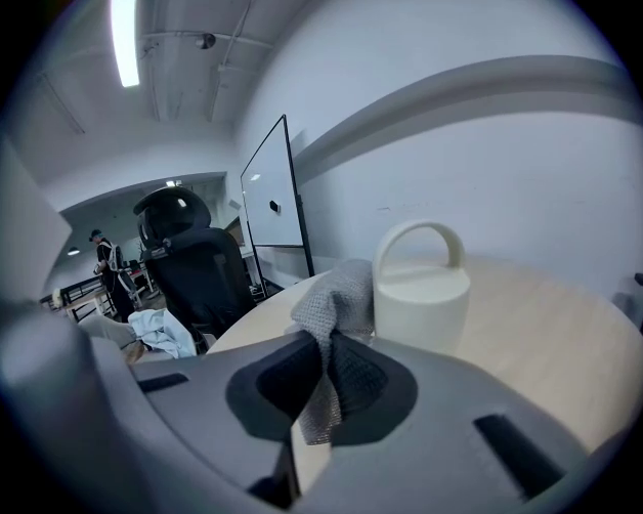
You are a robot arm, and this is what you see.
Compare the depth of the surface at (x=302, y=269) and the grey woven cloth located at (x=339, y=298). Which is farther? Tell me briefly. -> The surface at (x=302, y=269), I'd say.
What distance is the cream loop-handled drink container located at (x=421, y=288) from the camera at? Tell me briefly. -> Maybe 2.9in.
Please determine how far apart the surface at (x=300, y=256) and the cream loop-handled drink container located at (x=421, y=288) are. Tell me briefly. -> Approximately 60.3in.
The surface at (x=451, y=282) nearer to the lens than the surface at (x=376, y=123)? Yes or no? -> Yes.
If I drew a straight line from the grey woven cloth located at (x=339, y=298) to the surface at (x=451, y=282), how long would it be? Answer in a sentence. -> I'd say 2.7in.
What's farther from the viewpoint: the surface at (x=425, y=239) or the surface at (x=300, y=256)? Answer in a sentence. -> The surface at (x=300, y=256) is the farther one.
